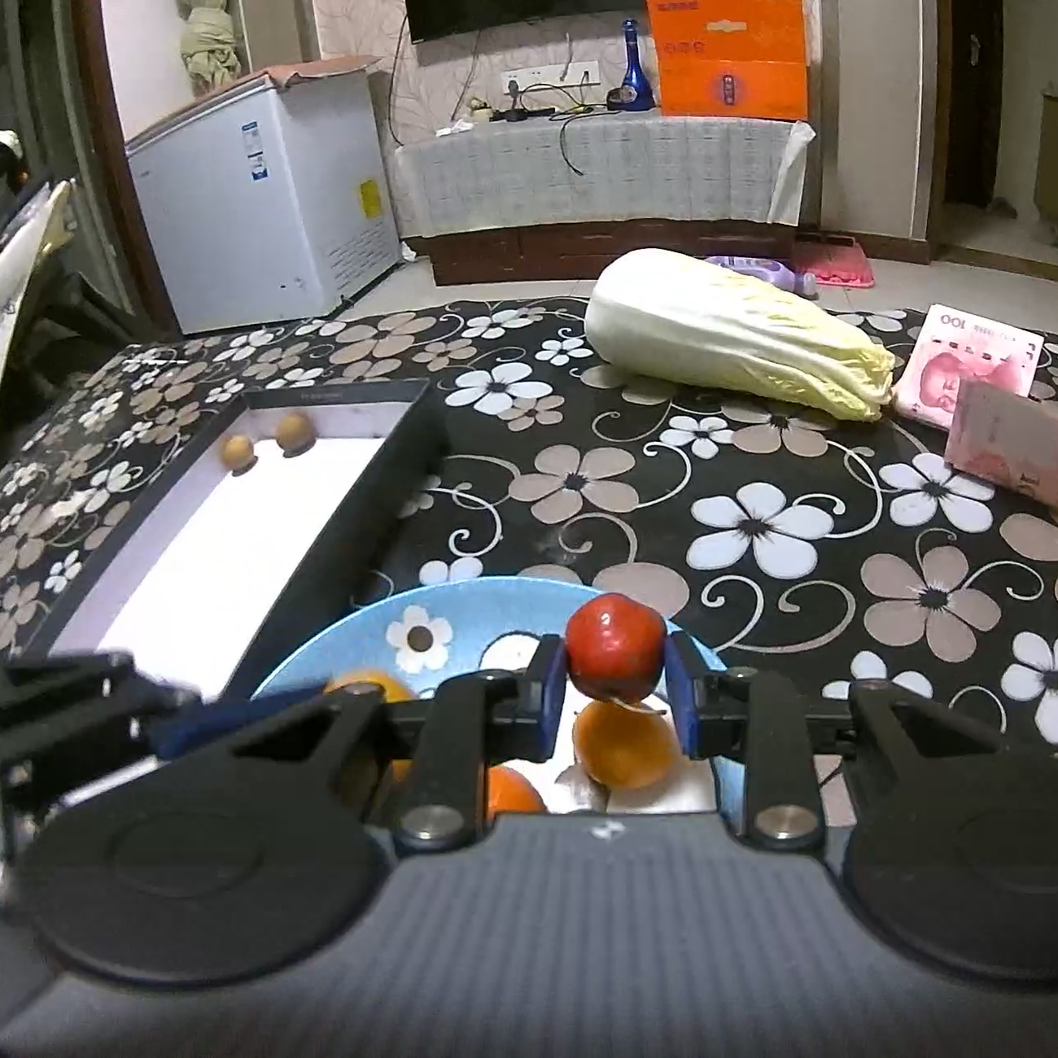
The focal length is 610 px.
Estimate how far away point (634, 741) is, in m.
0.185
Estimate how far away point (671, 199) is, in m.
1.560
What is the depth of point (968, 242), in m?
2.030
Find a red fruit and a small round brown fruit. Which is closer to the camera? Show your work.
Red fruit: at (612, 633), depth ≈ 13.2 cm
Small round brown fruit: at (296, 435), depth ≈ 37.6 cm
Depths: 13.2 < 37.6
Closer to the camera: red fruit
